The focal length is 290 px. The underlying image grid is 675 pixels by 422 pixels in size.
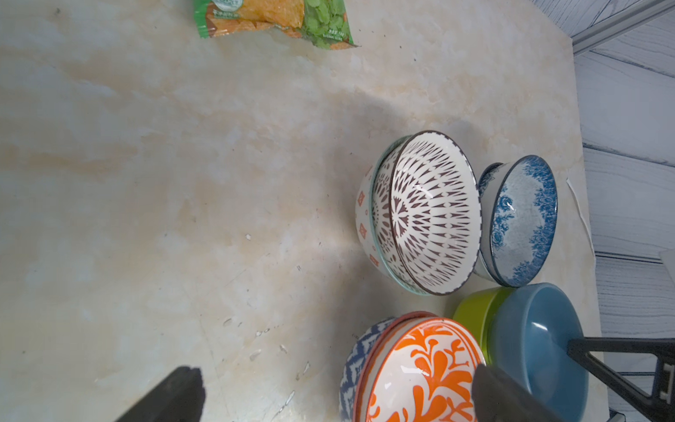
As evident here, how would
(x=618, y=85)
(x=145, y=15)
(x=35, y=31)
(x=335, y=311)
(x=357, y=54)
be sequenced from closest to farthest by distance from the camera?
1. (x=35, y=31)
2. (x=145, y=15)
3. (x=335, y=311)
4. (x=357, y=54)
5. (x=618, y=85)

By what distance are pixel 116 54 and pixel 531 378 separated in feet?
1.340

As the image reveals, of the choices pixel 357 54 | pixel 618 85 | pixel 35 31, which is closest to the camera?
pixel 35 31

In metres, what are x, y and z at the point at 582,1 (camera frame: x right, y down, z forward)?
(0.466, -0.375, 0.565)

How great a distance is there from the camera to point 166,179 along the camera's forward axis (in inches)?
6.93

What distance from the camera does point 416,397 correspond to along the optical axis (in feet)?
0.799

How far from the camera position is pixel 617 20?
1.932 ft

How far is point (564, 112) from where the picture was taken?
0.593m

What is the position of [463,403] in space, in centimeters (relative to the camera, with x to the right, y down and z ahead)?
(9.9, 14.2, 23.5)

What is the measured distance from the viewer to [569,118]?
23.87 inches

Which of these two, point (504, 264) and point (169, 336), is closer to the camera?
point (169, 336)

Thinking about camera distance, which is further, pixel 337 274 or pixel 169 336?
pixel 337 274

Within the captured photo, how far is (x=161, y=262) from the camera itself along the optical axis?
0.171 m

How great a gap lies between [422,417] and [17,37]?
1.148 ft

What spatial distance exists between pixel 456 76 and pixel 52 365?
1.452ft

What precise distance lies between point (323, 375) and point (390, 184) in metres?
0.149

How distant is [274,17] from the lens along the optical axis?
0.196m

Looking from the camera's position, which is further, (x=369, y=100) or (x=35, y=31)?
(x=369, y=100)

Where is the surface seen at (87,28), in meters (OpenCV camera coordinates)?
(-0.145, -0.099, 0.158)

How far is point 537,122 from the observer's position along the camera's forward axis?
0.509m

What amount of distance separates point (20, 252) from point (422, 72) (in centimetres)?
36.3

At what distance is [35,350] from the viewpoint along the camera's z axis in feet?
0.450

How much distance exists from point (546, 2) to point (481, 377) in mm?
725
